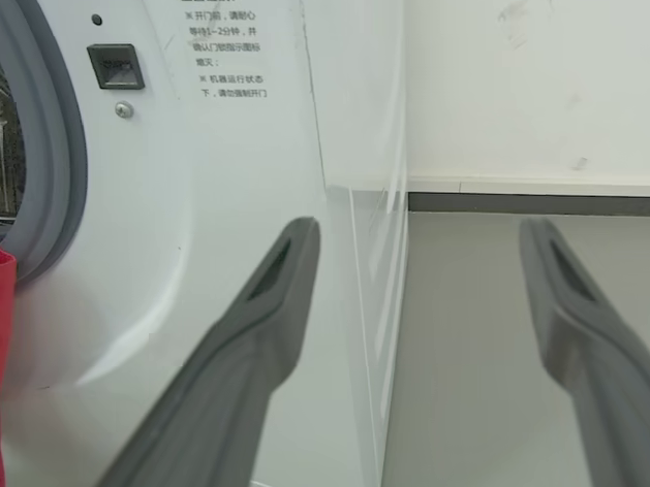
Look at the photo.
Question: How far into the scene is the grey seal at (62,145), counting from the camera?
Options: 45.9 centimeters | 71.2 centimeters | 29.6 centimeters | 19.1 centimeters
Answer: 29.6 centimeters

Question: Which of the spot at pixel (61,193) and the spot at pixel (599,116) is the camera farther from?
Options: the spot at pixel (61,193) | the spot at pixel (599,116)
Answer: the spot at pixel (599,116)

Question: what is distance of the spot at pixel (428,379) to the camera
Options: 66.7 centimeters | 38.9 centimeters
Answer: 66.7 centimeters

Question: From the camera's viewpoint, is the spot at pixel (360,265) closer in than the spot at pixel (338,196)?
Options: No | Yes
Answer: No

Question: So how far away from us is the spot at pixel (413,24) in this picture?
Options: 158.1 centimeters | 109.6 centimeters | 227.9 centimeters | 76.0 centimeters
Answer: 76.0 centimeters

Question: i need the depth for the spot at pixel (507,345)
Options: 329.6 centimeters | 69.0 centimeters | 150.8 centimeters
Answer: 69.0 centimeters

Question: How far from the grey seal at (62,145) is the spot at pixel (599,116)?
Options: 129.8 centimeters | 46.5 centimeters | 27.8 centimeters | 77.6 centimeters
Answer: 77.6 centimeters

